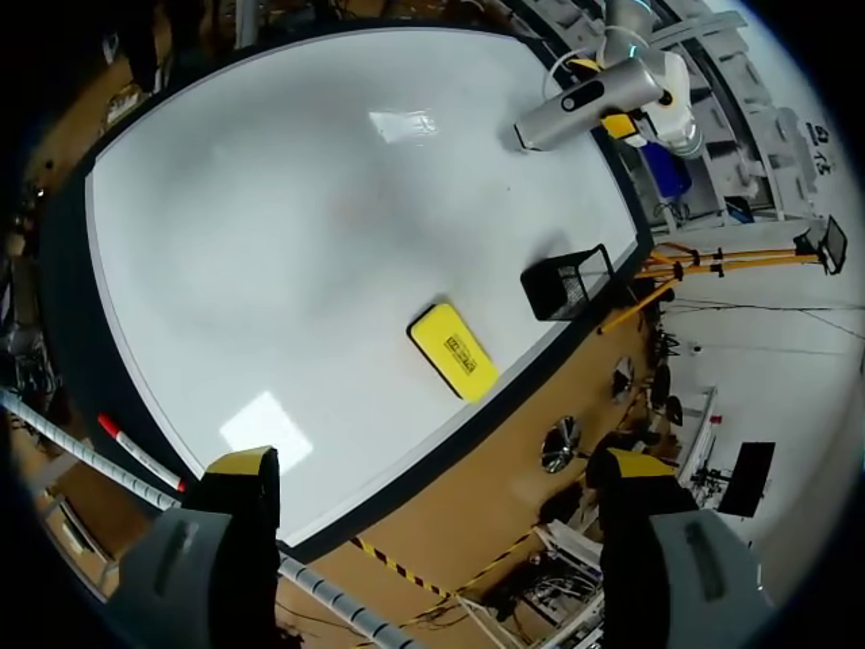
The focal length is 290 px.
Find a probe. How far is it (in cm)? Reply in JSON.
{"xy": [580, 118], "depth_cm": 20.5}
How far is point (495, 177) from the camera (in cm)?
34.4
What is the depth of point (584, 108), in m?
0.19
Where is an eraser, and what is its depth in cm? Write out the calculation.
Location: (453, 352)
Opposite edges: (435, 368), (475, 337)
Size in pixels = sqrt((475 - 435)^2 + (368 - 337)^2) = 51 px
Actual size ≈ 5.4 cm
Distance from the camera = focal length * actual size / size in pixels = 290 * 5.4 / 51 = 30.7 cm
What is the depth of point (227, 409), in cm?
21.6
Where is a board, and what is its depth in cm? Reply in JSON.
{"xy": [339, 203], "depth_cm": 26.2}
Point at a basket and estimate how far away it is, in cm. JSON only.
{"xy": [566, 284], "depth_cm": 31.4}
